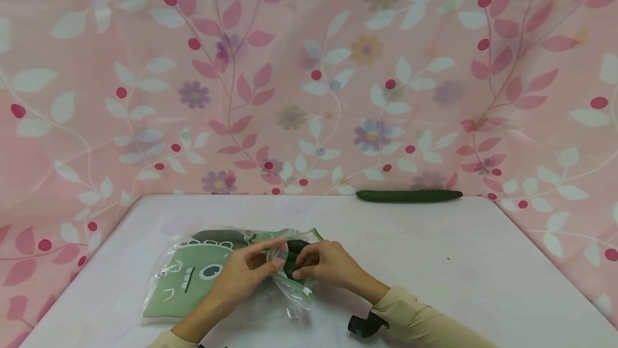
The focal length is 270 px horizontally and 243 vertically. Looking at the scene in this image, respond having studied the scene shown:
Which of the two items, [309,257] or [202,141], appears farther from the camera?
[202,141]

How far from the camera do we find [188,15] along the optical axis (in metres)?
0.53

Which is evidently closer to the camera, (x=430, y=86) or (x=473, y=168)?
(x=430, y=86)

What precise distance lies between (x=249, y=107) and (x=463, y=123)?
1.727 ft

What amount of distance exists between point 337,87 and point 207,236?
18.55 inches

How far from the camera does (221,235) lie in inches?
23.32

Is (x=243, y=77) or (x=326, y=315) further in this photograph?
(x=243, y=77)

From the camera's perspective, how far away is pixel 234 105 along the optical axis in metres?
0.61

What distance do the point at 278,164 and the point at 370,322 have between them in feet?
1.52

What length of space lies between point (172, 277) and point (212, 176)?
12.74 inches

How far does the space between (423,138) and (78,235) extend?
819mm

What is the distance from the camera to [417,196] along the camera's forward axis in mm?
797

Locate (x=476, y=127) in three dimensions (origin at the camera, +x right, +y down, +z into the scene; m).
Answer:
(0.423, -0.129, 0.705)

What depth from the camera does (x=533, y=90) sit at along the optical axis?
61.4 cm

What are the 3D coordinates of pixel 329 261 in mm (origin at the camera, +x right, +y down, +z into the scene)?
(35, 165, 466)

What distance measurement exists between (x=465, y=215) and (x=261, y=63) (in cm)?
64.1

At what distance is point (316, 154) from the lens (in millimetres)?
729

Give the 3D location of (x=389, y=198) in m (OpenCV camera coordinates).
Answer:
(0.227, 0.076, 0.785)

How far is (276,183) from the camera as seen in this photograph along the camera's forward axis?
0.78 m

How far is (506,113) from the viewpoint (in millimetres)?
663

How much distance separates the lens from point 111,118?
56.1 cm

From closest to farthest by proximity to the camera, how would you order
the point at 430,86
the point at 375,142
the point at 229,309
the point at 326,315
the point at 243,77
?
1. the point at 229,309
2. the point at 326,315
3. the point at 243,77
4. the point at 430,86
5. the point at 375,142

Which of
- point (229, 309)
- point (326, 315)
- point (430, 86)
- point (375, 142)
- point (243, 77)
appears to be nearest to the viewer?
point (229, 309)
